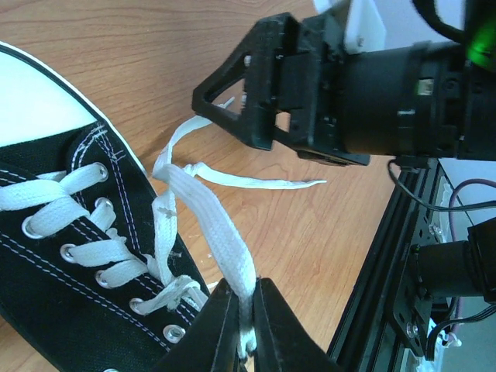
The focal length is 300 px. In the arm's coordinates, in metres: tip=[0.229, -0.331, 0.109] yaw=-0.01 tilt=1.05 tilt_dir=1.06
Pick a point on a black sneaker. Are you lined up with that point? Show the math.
Black sneaker: pixel (80, 270)
Going straight down, the gripper lands at: (187, 303)
Gap right in the picture ≈ -0.037 m
Gap up in the picture ≈ 0.011 m
Picture right, in the arm's axes = (cos(yaw), sin(yaw)) = (cos(-0.01), sin(-0.01)) = (1.000, -0.010)
Picture up, in the arm's axes = (-sin(yaw), cos(yaw)) = (0.010, 1.000)
Move = gap right × picture right + gap up × picture up = -0.037 × (1.000, -0.010) + 0.011 × (0.010, 1.000) = (-0.037, 0.011) m
New position = tip + move = (0.229, -0.331) + (-0.037, 0.011) = (0.192, -0.320) m
Length of the move = √((-0.037)² + 0.011²) = 0.039 m
Lined up (within 0.02 m)? 0.039 ≥ 0.02, so no
